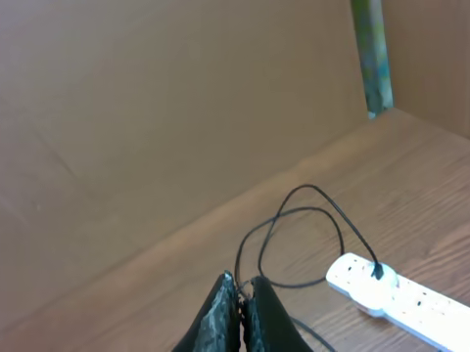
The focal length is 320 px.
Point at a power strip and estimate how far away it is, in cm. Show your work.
Position in the image: (392, 297)
Edge pixels: (402, 327), (423, 287)
Size in pixels = √((423 - 402)² + (327 - 287)²) = 45 px
Actual size ≈ 6.5 cm
Depth = focal length · actual size / size in pixels = 320 · 6.5 / 45 = 46.2 cm
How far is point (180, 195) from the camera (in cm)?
74.6
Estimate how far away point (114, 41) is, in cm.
55.6
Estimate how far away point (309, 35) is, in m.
0.673
